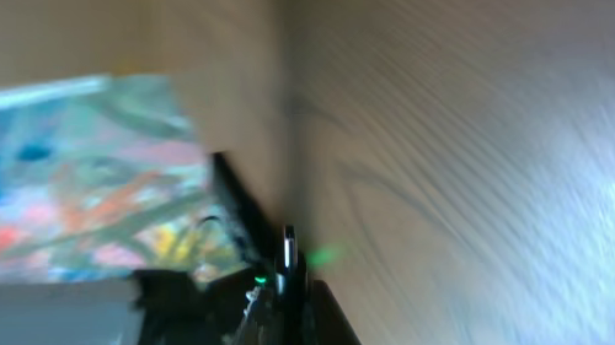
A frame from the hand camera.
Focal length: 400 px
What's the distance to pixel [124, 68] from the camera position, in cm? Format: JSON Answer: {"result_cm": 78.6}
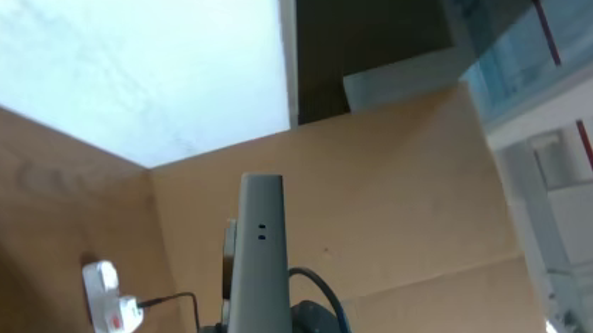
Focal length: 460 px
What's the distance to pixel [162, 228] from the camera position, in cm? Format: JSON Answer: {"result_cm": 107.5}
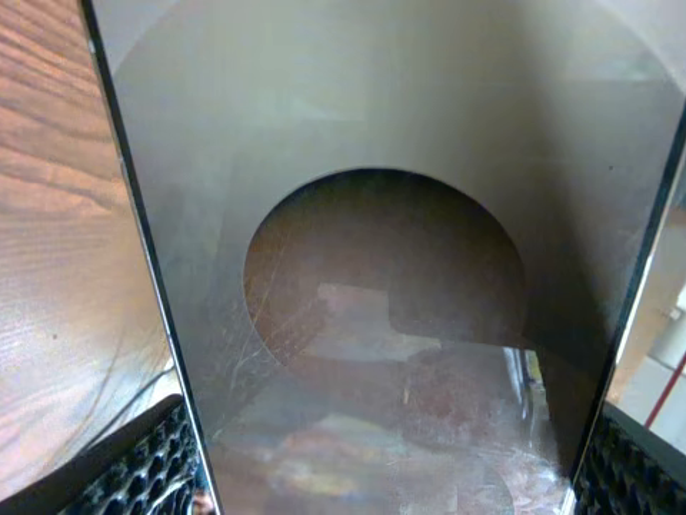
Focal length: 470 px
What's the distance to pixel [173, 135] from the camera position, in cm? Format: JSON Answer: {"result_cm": 6.7}
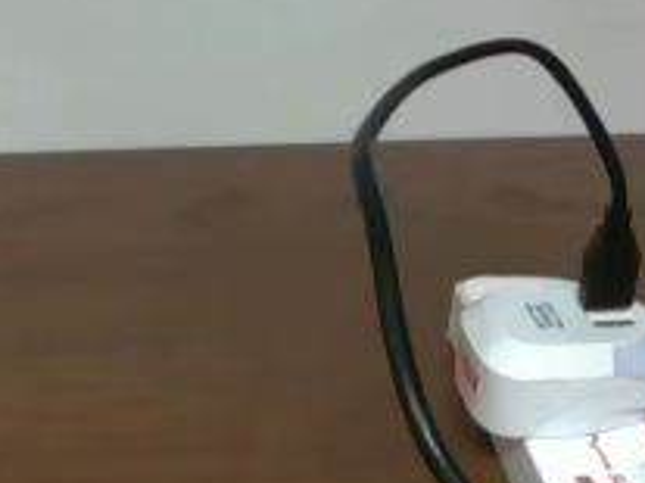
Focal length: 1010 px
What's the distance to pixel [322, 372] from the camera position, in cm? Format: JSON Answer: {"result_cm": 41.5}
